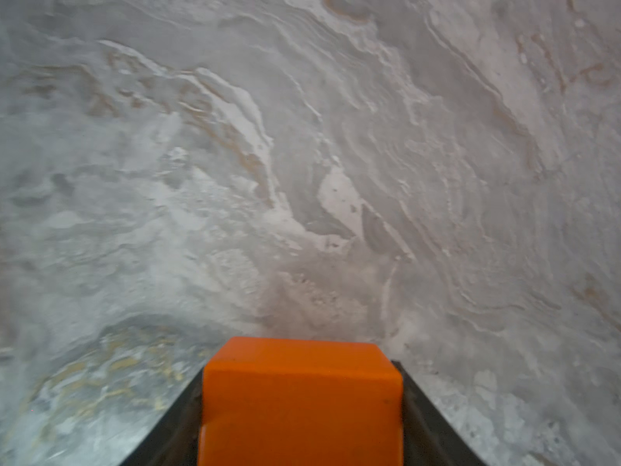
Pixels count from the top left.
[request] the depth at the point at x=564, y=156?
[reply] 14.7 centimetres
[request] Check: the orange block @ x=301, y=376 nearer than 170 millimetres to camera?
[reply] Yes
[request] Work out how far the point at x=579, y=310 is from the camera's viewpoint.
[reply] 13.9 centimetres
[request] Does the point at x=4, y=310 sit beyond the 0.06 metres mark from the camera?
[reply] Yes
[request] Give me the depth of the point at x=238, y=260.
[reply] 13.1 centimetres
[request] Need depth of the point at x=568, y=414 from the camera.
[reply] 13.3 centimetres
